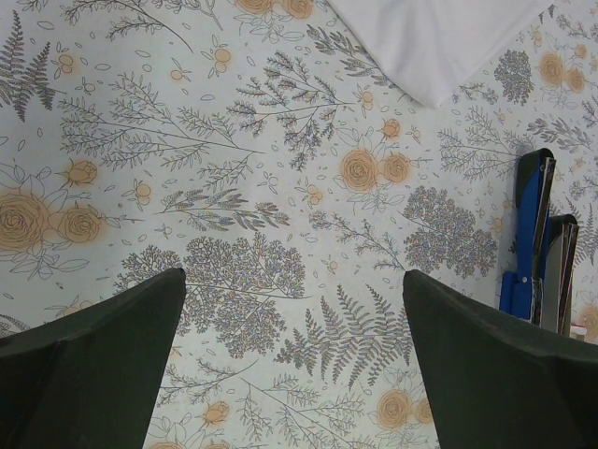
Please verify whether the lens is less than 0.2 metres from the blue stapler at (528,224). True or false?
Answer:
False
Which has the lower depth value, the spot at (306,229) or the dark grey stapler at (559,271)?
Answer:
The spot at (306,229)
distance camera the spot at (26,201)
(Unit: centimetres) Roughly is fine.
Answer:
26 centimetres
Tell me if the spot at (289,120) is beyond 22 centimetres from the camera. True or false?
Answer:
True
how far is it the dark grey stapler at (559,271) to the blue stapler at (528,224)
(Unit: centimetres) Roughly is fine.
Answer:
6 centimetres
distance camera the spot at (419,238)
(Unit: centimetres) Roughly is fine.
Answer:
37 centimetres
